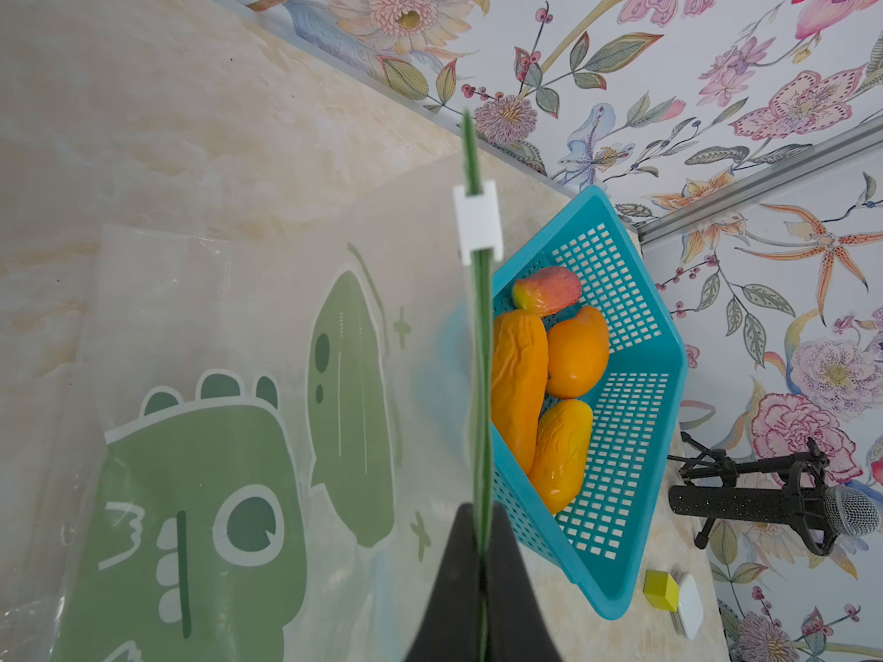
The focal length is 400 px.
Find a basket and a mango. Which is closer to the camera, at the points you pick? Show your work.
Basket: at (591, 539), depth: about 37.4 cm
Mango: at (548, 291), depth: about 45.8 cm
Compare the depths: 37.4 < 45.8
Answer: basket
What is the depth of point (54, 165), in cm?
23.4
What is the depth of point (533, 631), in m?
0.061
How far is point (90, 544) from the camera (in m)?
0.201
